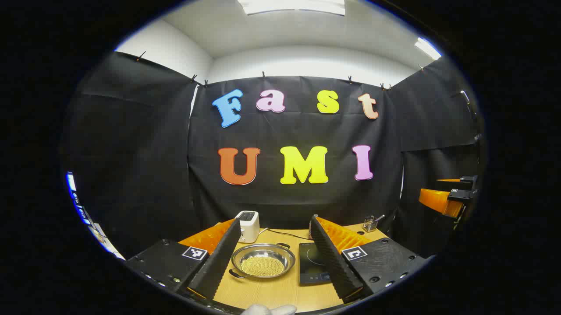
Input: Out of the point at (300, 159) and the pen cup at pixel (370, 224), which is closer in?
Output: The nearer one is the pen cup at pixel (370, 224).
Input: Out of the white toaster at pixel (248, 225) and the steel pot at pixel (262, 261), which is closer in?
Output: The nearer one is the steel pot.
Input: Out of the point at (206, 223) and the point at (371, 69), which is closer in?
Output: The nearer one is the point at (206, 223).
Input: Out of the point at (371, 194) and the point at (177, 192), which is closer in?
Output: The nearer one is the point at (177, 192).
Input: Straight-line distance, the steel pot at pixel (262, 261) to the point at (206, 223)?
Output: They're about 0.650 m apart.
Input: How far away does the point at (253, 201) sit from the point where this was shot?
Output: Somewhere near 0.926 m.
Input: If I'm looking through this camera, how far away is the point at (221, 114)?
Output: Maybe 0.966 m.
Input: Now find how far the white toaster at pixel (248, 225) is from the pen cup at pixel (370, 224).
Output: About 0.702 m.
